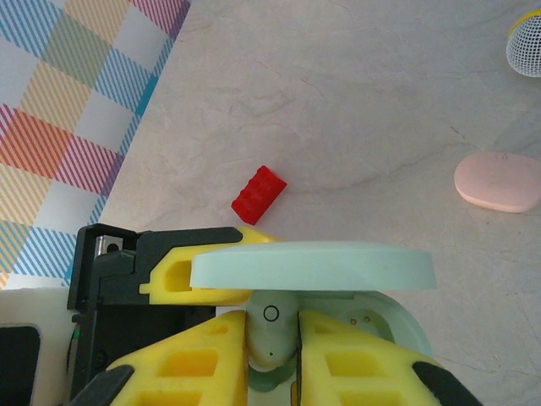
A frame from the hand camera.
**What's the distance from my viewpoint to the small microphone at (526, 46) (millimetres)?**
It's roughly 249 millimetres from the lens.

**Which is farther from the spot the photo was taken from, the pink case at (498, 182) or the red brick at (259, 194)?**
The red brick is further.

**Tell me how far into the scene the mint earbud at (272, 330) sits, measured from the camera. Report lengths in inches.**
3.3 inches from the camera.

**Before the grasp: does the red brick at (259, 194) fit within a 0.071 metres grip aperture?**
yep

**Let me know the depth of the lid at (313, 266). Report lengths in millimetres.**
Close to 64 millimetres.

